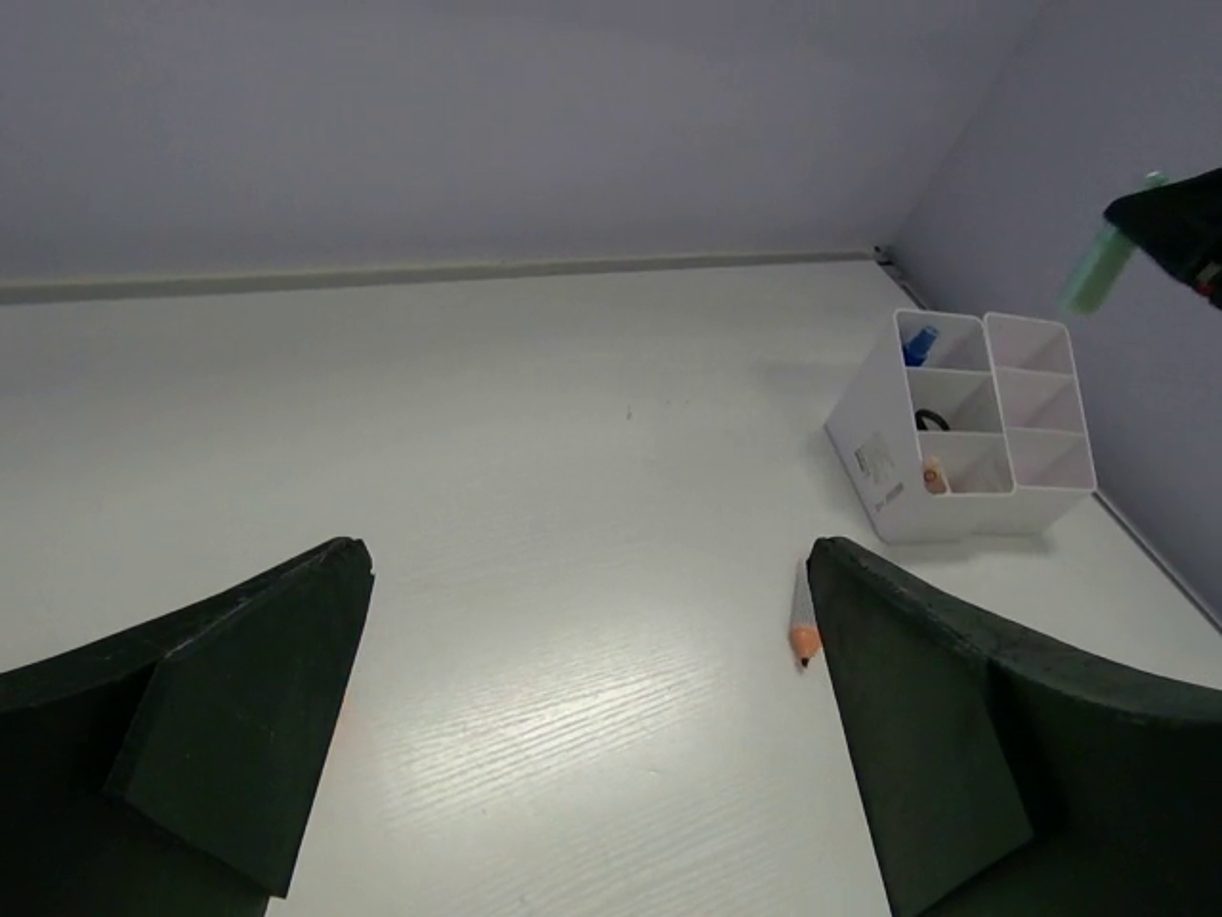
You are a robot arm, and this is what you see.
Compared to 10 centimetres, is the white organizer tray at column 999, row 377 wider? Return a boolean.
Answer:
True
